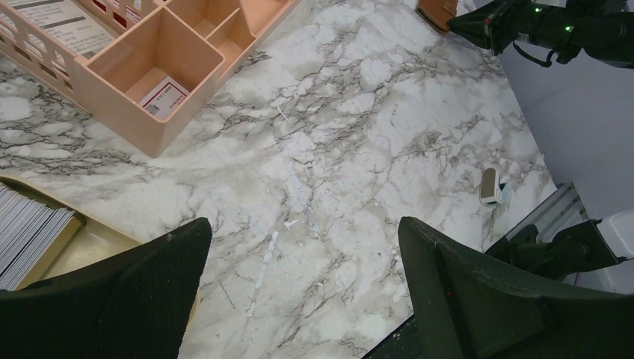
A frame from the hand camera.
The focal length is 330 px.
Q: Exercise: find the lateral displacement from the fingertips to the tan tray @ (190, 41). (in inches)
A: It comes to 4.0 in to the left.
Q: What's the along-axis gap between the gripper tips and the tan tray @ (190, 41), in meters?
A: 0.189 m more.
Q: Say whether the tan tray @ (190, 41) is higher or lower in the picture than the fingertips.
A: The tan tray @ (190, 41) is higher in the picture.
